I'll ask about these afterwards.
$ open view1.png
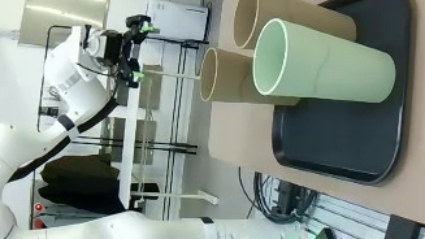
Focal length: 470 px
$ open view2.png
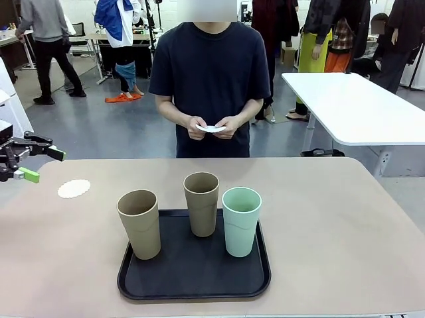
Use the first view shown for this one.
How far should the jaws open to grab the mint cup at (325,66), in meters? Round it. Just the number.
0.08
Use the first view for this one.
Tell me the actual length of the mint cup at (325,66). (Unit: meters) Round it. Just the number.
0.17
